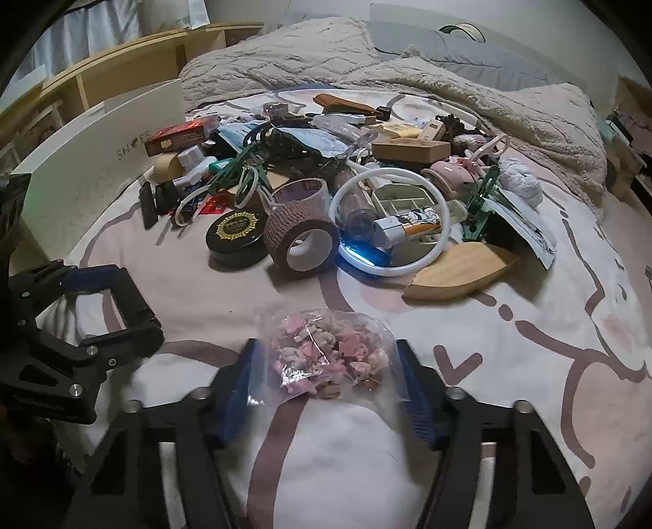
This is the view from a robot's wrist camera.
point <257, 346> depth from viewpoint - 11 cm
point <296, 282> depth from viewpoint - 15 cm
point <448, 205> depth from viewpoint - 16 cm
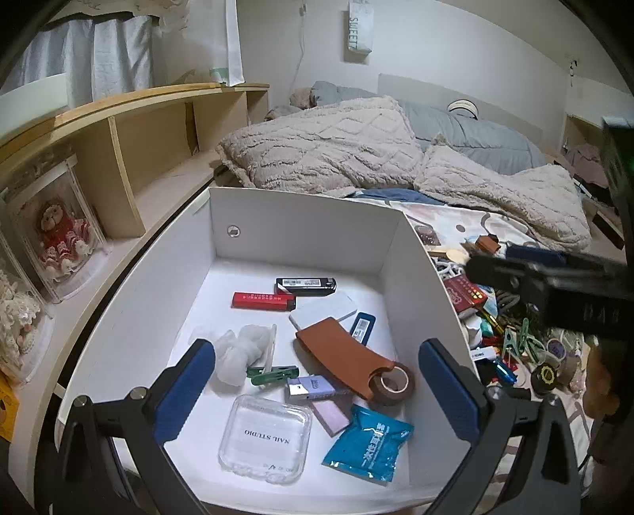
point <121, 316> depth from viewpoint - 14 cm
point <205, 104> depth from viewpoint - 75 cm
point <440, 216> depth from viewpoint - 52 cm
